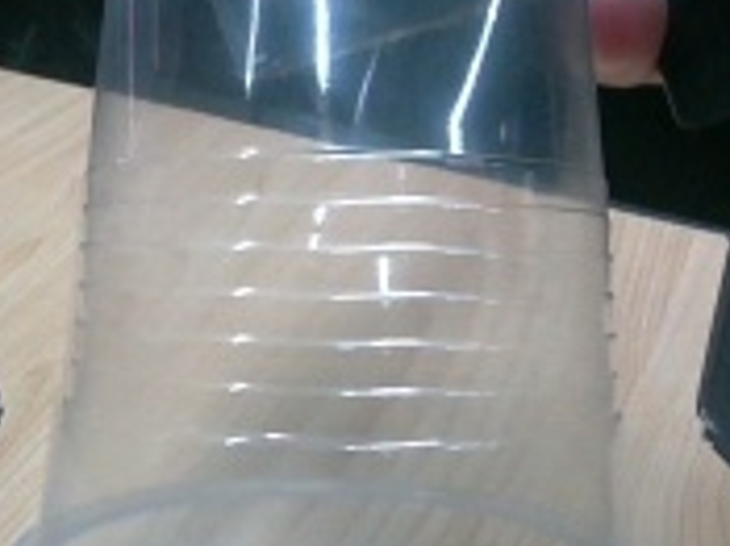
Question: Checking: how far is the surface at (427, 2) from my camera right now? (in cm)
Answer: 7.0 centimetres

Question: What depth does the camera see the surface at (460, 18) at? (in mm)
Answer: 72 millimetres

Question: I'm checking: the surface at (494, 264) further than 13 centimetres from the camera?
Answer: nope

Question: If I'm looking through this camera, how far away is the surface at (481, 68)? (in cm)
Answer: 7.3 centimetres

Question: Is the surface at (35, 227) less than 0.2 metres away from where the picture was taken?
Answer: nope

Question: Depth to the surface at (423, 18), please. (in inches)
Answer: 2.8 inches

